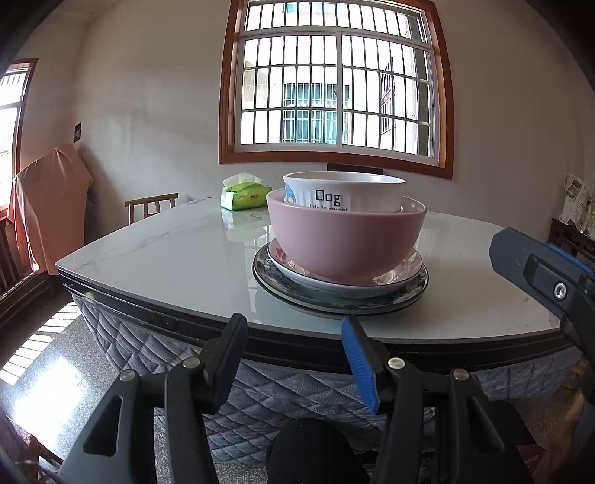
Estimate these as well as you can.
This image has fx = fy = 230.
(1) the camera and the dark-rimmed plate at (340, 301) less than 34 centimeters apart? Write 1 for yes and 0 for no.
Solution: 1
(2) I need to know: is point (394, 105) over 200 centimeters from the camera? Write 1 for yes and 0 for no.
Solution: 0
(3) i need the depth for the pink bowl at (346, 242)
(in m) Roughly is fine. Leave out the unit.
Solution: 0.15
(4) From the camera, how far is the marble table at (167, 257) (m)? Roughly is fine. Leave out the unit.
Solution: 0.32
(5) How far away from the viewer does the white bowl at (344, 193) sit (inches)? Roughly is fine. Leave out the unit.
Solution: 6
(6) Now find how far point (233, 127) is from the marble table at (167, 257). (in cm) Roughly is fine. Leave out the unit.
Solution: 135
